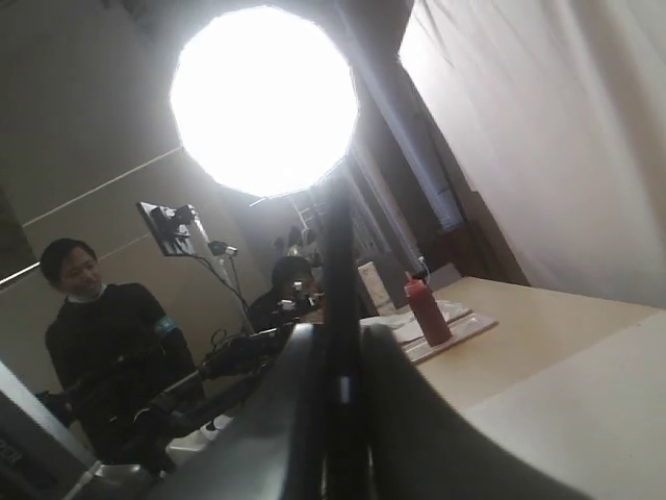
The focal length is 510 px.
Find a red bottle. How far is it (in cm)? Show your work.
Pixel: (421, 301)
Opposite edges: (410, 278), (442, 342)
Span in the image = √((442 − 410)² + (342 − 278)²) = 72 px
Physical span ≈ 18.1 cm
Distance from the camera = focal length × physical span / span in the image = 510 × 18.1 / 72 = 128.2 cm
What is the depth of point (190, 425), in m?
1.183
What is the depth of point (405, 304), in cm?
221.8
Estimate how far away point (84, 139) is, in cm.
318.2
